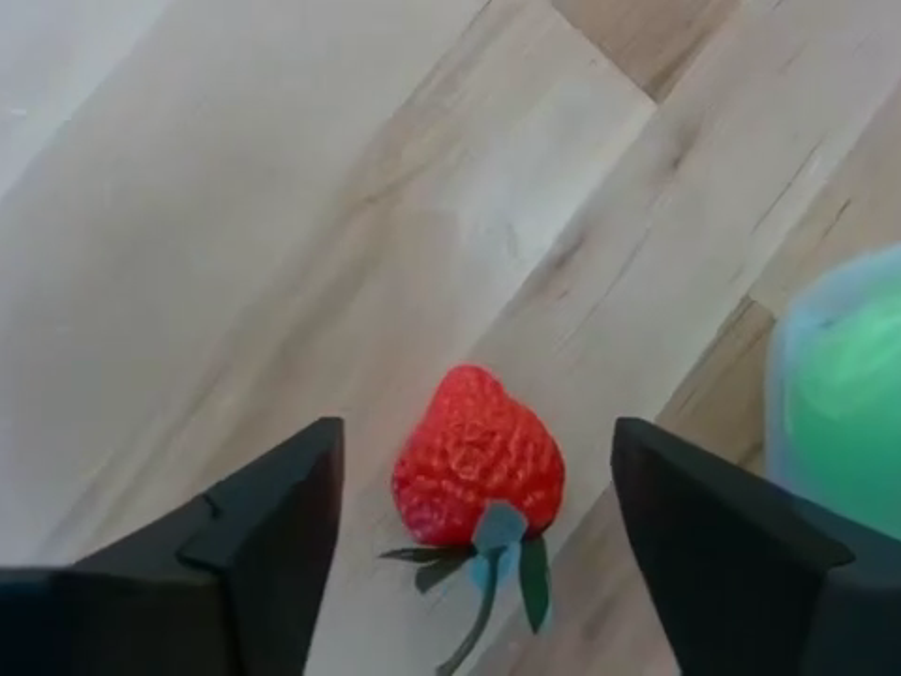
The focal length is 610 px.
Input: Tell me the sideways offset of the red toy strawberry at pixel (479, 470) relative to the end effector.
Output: Left 0.002 metres.
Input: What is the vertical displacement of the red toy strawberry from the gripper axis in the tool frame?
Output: Down 0.005 metres.
